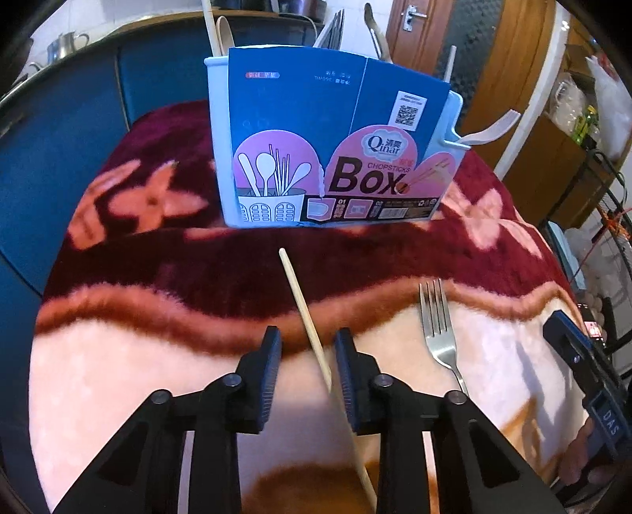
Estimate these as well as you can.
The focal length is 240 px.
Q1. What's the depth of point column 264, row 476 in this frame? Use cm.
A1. 8.5 centimeters.

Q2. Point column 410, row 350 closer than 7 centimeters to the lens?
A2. No.

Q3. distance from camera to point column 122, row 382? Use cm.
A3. 9.6 centimeters.

